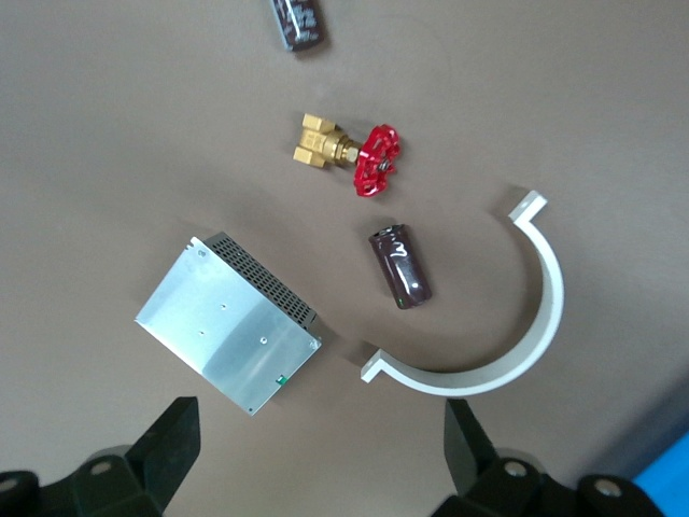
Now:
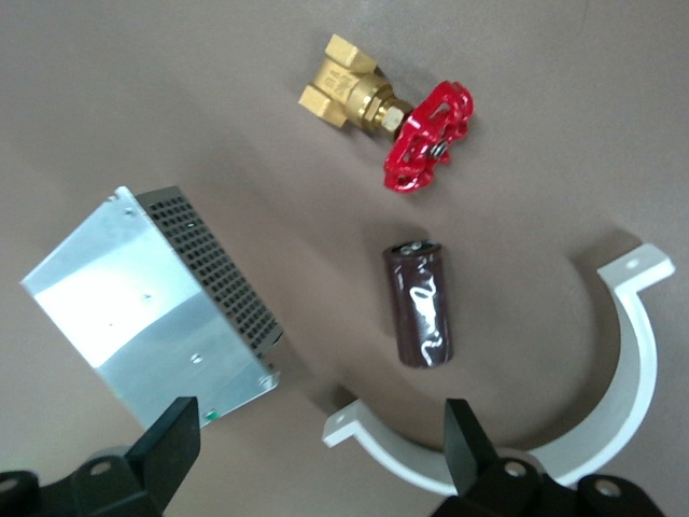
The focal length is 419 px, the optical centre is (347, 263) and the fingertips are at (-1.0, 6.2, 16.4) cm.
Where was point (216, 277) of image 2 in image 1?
[264, 283]
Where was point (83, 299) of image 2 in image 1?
[180, 321]
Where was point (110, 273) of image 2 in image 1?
[195, 297]
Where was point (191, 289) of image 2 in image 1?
[252, 294]
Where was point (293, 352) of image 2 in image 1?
[326, 326]
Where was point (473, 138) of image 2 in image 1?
[406, 152]
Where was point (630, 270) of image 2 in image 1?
[523, 209]
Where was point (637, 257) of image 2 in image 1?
[527, 200]
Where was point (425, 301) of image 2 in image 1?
[403, 262]
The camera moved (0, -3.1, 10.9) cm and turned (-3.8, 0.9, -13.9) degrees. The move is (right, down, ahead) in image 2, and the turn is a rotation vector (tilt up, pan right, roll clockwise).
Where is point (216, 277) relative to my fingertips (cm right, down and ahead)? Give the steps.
In image 1: (264, 283)
Lens distortion: small
Without the rotation = (264, 283) rotated by (3.8, -0.9, 13.9) degrees = (258, 234)
Disparity in y = 234 - 277 = -43 px
Pixels from centre = 234 - 263 = -29 px
Depth = (focal length * move down - pixels from centre * move ahead) / disparity = (419 * (-3.1) - (-29) * 10.9) / (-43) = (-1298.9 - (-316.1)) / (-43) = -982.8 / (-43) = 22.9 cm
Right of the camera = (x - centre x) * depth / focal length = (216 - 347) * 22.9 / 419 = -7.2 cm
Down from the camera = (y - centre y) * depth / focal length = (277 - 263) * 22.9 / 419 = 0.8 cm
Offset = (right, down, depth) - fingertips = (-7.2, 0.8, 22.9) - (-1.0, 6.2, 16.4) = (-6.2, -5.4, 6.5) cm
Would the fingertips close on that exact spot? no
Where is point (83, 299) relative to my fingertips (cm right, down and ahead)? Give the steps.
In image 1: (180, 321)
Lens distortion: small
Without the rotation = (180, 321) rotated by (3.8, -0.9, 13.9) degrees = (167, 251)
Disparity in x = 167 - 83 = 84 px
Pixels from centre = 167 - 347 = -180 px
Depth = (focal length * move right - pixels from centre * move ahead) / disparity = (419 * 0 - (-180) * 10.9) / 84 = (0 - (-1962)) / 84 = 1962 / 84 = 23.4 cm
Right of the camera ≈ -15.0 cm
Down from the camera ≈ 2.1 cm
Offset = (right, down, depth) - fingertips = (-15.0, 2.1, 23.4) - (-1.0, 6.2, 16.4) = (-14.0, -4.1, 7.0) cm
Would the fingertips close on that exact spot? no
